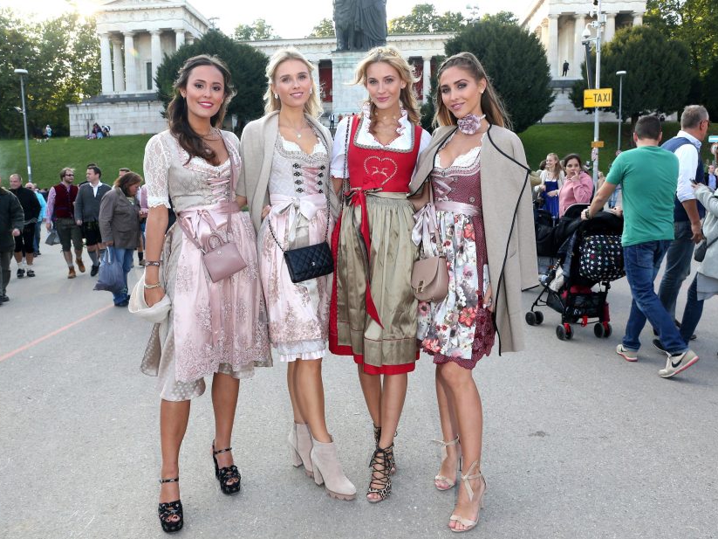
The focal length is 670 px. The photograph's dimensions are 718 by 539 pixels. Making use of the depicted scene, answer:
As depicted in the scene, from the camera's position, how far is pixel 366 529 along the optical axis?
124 inches

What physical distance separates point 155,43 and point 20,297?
202 feet

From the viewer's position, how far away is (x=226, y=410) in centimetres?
371

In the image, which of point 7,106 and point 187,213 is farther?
point 7,106

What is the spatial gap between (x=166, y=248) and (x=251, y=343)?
67 centimetres

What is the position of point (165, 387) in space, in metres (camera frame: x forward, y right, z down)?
(3.40, -0.97, 0.59)

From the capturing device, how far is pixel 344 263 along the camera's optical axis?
11.6 feet

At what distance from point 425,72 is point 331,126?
36.8 meters

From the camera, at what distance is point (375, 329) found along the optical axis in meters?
3.45

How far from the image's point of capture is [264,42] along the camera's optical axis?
67.1 meters

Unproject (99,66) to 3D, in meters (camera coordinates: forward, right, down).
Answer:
(75.40, -28.91, -22.58)

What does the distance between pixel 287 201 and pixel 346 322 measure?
721mm

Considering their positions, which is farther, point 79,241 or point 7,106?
point 7,106

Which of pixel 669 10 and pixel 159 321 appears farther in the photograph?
pixel 669 10

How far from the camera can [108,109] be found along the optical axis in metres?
64.0

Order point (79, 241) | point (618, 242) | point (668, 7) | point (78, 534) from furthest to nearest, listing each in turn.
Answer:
point (668, 7)
point (79, 241)
point (618, 242)
point (78, 534)

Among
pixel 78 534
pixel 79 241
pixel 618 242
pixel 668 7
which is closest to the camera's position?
pixel 78 534

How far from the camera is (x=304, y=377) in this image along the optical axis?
3592 millimetres

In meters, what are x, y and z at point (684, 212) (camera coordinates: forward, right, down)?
(6.42, 3.11, -0.54)

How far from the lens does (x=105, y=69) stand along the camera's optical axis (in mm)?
66995

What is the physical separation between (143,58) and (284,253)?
72.2 metres

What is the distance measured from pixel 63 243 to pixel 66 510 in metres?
10.9

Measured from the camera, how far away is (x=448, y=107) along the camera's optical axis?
3.54m
